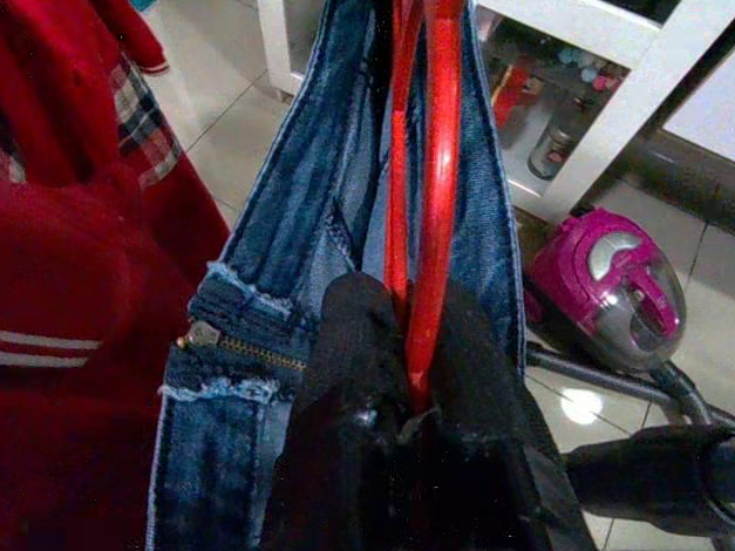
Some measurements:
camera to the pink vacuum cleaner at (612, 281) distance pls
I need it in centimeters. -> 78.7 centimeters
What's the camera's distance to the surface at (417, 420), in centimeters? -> 6.2 centimeters
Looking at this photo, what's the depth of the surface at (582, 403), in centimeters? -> 88.3 centimeters
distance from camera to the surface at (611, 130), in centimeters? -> 77.4 centimeters
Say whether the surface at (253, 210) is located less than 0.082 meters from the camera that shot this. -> No
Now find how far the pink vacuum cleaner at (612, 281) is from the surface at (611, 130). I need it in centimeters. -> 24.9 centimeters
